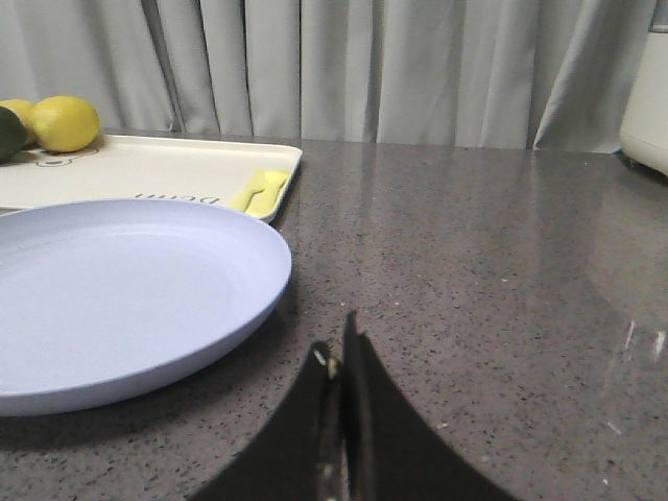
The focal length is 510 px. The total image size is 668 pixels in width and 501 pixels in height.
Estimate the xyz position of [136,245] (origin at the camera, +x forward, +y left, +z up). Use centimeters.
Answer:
(37.3, 14.1, -0.5)

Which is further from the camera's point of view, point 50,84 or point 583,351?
point 50,84

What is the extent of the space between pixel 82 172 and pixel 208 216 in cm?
23.9

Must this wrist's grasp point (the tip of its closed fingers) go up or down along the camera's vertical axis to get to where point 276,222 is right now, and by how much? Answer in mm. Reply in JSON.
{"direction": "up", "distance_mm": 46}

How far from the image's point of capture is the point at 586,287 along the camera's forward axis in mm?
357

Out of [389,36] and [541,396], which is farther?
[389,36]

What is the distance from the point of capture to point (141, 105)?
761 millimetres

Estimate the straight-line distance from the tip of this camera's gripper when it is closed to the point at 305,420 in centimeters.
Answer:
3.7

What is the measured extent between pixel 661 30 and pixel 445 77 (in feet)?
0.817

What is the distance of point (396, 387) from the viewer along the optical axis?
0.091 m

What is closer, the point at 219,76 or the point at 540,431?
the point at 540,431

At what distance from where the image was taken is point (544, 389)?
0.838 feet

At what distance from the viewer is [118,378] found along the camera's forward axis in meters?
0.203

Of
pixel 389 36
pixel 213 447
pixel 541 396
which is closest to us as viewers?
pixel 213 447

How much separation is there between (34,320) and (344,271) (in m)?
0.192

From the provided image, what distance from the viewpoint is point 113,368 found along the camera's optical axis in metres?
0.254

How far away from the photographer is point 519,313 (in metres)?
0.321

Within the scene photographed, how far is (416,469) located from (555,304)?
299mm

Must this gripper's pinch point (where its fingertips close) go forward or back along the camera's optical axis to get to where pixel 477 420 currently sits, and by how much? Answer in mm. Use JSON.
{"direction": "forward", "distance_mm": 117}

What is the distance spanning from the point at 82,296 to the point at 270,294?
0.398 ft

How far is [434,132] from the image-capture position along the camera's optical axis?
0.738 m

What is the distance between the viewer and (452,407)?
0.788 ft

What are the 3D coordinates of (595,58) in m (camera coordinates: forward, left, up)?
(0.677, -0.345, 0.234)

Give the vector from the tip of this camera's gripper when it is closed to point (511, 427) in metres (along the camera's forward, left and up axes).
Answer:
(0.114, -0.078, -0.052)

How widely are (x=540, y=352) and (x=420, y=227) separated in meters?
0.184

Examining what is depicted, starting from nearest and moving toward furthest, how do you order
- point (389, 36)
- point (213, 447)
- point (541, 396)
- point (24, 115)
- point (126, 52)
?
1. point (213, 447)
2. point (541, 396)
3. point (24, 115)
4. point (389, 36)
5. point (126, 52)

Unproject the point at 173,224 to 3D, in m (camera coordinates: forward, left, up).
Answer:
(0.388, 0.118, 0.010)
